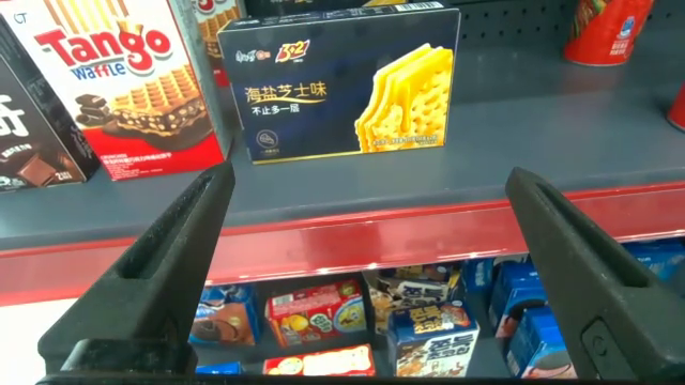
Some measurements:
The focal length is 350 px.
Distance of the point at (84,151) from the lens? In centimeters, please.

roughly 28 cm

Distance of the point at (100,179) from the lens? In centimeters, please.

roughly 28 cm

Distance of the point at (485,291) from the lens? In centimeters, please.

roughly 58 cm

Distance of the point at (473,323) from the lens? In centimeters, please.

roughly 45 cm

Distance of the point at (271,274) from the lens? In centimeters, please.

roughly 25 cm

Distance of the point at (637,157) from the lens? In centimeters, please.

roughly 26 cm

